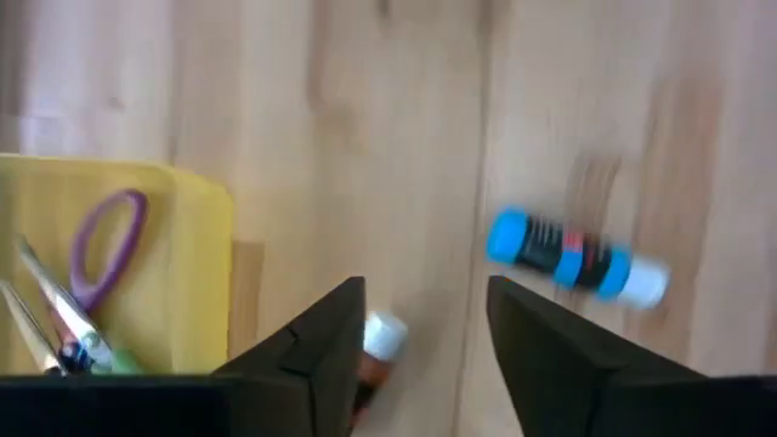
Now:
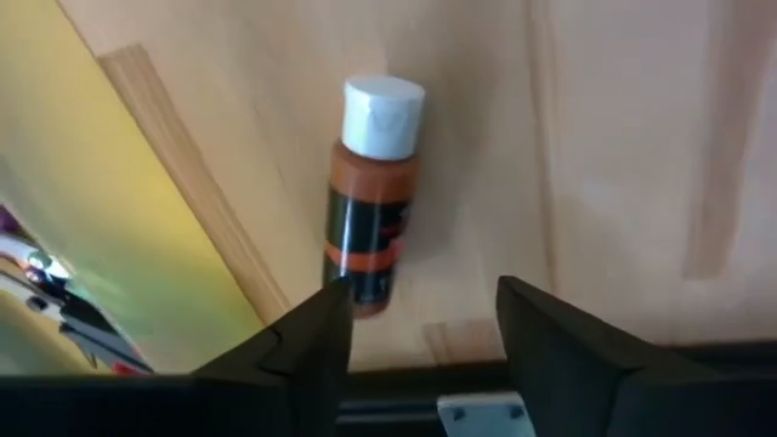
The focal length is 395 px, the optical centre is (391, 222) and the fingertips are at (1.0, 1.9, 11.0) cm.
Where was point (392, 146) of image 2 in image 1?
[383, 353]
